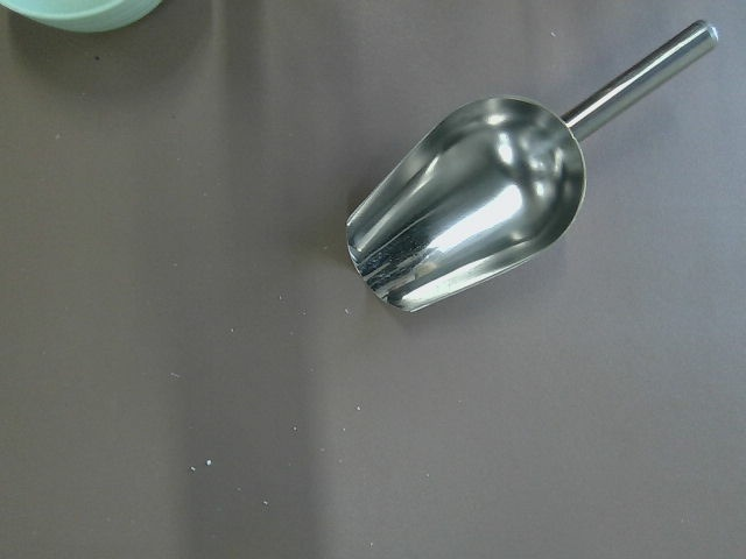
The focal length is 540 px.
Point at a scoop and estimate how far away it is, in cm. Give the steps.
Location: (466, 205)
Edge pixels: (483, 99), (582, 198)
Size in the image = sqrt((582 - 483)^2 + (198 - 99)^2) = 140 px
Physical size ≈ 8.3 cm
Depth = focal length * physical size / size in the image = 540 * 8.3 / 140 = 32.0 cm
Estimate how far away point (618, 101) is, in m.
0.31
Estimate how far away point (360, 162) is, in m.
0.35
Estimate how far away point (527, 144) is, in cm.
32.2
